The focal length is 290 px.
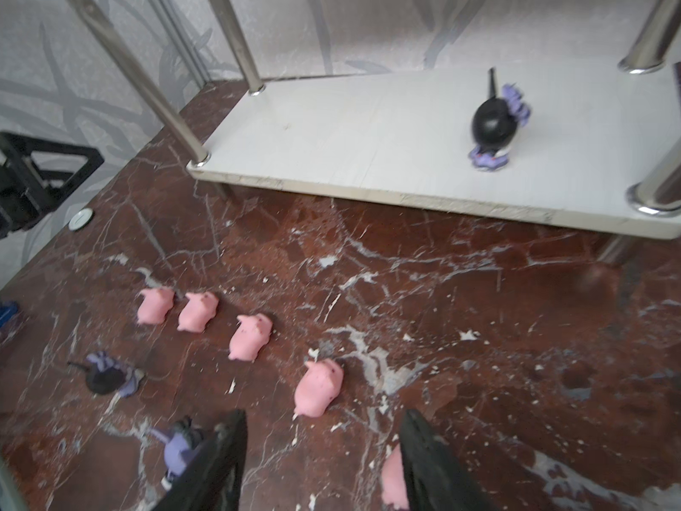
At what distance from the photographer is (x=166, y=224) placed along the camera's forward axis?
442 millimetres

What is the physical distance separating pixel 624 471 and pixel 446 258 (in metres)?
0.179

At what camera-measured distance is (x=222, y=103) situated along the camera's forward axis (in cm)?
62.5

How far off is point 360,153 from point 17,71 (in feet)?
2.144

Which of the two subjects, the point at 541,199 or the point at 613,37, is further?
the point at 613,37

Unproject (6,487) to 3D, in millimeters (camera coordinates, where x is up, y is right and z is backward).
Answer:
(-225, -348, -271)

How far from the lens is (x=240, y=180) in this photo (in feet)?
1.177

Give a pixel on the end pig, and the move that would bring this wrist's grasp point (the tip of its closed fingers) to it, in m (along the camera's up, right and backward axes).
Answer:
[392,479], offset (-0.090, 0.041, -0.102)

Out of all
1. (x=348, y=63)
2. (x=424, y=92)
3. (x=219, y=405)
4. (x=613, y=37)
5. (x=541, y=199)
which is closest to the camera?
(x=541, y=199)

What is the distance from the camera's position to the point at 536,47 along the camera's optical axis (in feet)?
1.449

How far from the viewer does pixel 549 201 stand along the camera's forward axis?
234 millimetres

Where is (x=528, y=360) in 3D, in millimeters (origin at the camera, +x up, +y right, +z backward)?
(-77, 147, -237)

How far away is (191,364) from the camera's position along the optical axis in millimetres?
301

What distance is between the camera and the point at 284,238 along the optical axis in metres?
0.366

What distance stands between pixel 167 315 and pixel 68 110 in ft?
1.718

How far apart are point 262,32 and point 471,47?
416mm

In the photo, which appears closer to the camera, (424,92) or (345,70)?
(424,92)

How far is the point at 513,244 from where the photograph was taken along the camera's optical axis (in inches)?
11.50
